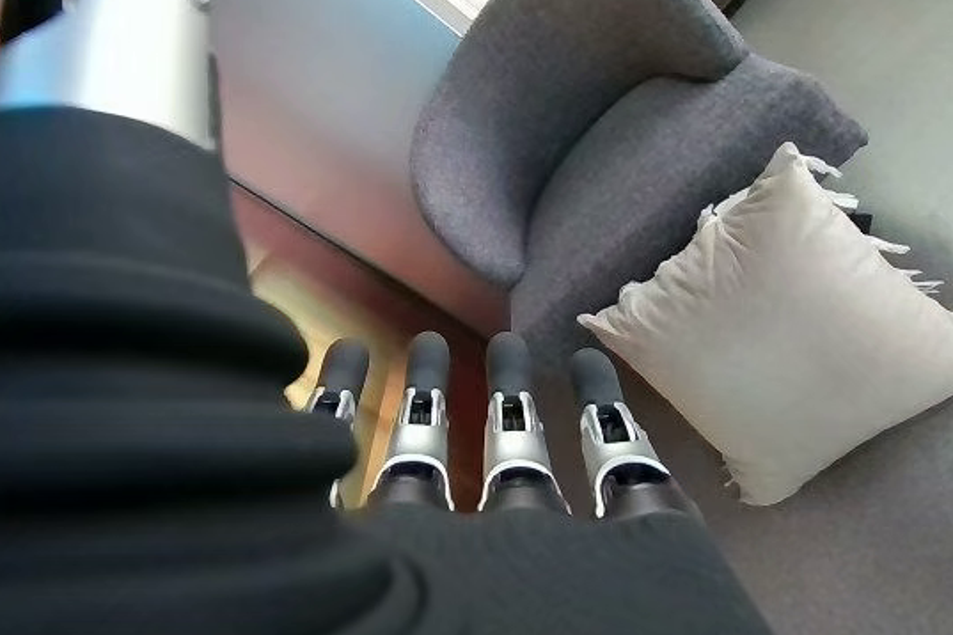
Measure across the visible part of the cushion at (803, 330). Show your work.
Real size: about 37.3 cm
Opposite edges: (705, 215), (886, 427)
Size in pixels = sqrt((886 - 705)^2 + (427 - 215)^2) = 279 px
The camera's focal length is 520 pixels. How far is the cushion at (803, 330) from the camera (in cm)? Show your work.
Distance from the camera = focal length * real size / size in pixels = 520 * 37.3 / 279 = 69.5 cm
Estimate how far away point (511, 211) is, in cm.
117.4
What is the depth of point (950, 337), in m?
0.647
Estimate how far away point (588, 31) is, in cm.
115.6
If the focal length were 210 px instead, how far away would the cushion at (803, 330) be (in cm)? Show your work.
Distance from the camera = focal length * real size / size in pixels = 210 * 37.3 / 279 = 28.1 cm
